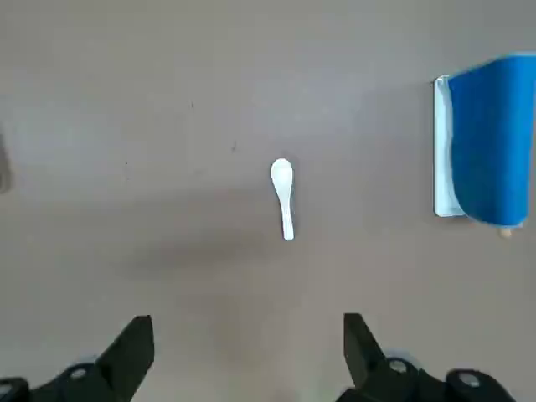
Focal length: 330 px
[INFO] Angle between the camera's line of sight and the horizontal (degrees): 80 deg
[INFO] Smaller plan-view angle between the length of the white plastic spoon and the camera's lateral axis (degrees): 88 deg
